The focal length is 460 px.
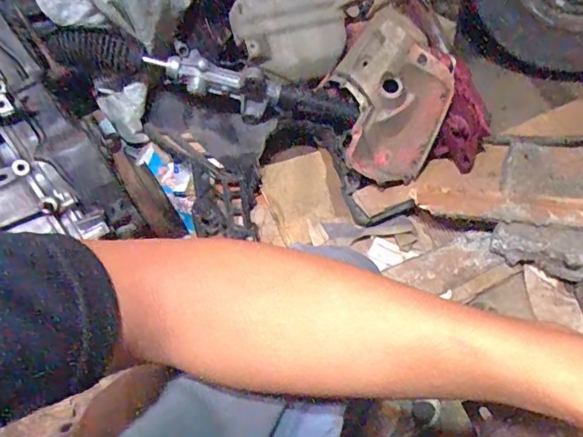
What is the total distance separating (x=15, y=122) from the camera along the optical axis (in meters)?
0.641

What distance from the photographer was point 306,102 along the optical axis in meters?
0.982

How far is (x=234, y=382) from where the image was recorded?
0.879 feet

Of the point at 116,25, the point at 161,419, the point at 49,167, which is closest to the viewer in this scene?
the point at 161,419

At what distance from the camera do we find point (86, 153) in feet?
2.200

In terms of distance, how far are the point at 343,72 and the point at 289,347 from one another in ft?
2.639

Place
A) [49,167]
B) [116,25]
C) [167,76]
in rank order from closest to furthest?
1. [49,167]
2. [116,25]
3. [167,76]

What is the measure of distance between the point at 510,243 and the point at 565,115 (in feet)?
1.365

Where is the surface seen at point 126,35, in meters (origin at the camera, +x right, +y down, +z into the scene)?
(-0.283, -0.314, 0.803)

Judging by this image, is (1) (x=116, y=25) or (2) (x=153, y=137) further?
(2) (x=153, y=137)

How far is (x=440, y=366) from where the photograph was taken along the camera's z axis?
0.228m

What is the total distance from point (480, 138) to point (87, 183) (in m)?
0.756

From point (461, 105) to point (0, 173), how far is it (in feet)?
2.664

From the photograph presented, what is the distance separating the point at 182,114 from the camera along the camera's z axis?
930 mm

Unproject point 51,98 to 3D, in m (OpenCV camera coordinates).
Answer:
(-0.329, -0.164, 0.647)

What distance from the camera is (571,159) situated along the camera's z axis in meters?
0.939

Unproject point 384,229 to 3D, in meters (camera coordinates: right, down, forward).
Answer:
(0.186, 0.022, 0.916)

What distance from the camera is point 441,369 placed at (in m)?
0.229

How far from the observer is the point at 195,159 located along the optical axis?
3.064ft

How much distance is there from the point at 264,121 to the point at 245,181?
5.40 inches

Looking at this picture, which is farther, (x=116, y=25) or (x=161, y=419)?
(x=116, y=25)

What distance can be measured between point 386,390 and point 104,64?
32.65 inches
